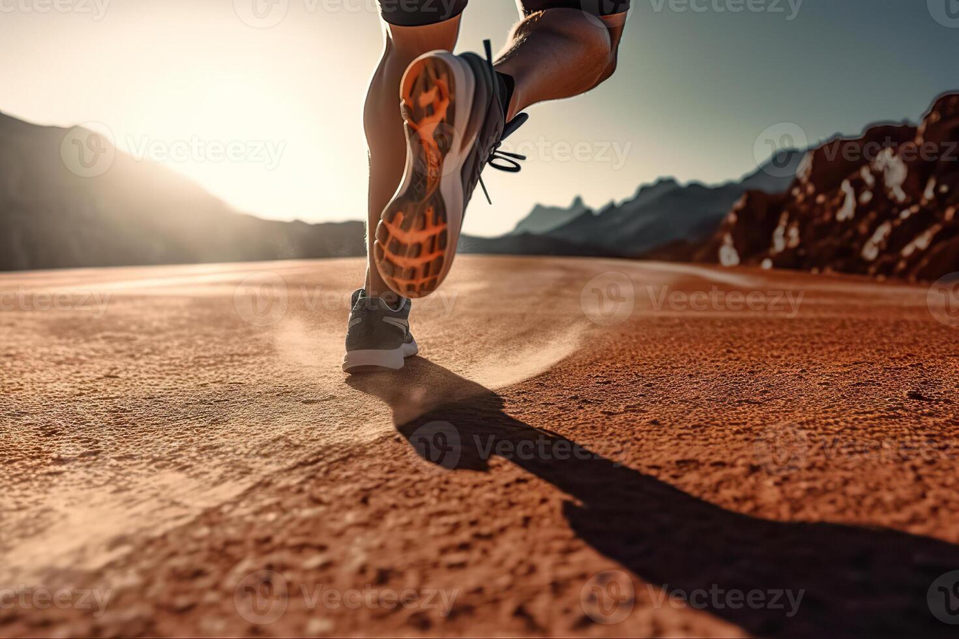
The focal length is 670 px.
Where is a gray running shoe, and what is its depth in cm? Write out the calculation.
Location: (440, 165)
Endpoints: (405, 295), (486, 40)
Size in the image = sqrt((486 - 405)^2 + (295 - 40)^2) = 268 px
Actual size ≈ 28.8 cm
Depth = focal length * actual size / size in the image = 670 * 28.8 / 268 = 72.0 cm
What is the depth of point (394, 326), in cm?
93.5
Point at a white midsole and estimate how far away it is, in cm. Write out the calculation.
Location: (454, 154)
Endpoints: (440, 278), (457, 58)
Size in the image = sqrt((457 - 440)^2 + (278 - 58)^2) = 221 px
Actual size ≈ 24.1 cm
Depth = focal length * actual size / size in the image = 670 * 24.1 / 221 = 73.1 cm
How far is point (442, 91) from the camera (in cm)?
70.4
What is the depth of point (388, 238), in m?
0.72
